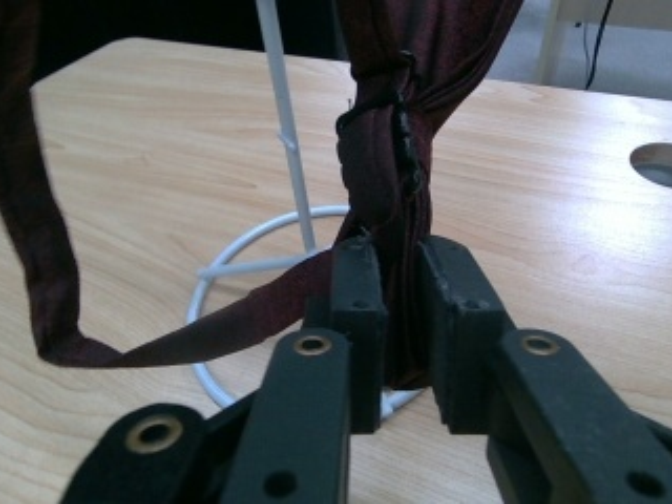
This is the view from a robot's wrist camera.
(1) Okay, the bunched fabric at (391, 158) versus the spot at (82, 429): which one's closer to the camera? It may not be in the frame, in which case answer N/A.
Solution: bunched fabric at (391, 158)
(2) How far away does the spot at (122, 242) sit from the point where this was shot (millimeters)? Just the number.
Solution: 278
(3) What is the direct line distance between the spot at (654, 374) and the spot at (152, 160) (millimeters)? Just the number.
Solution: 329
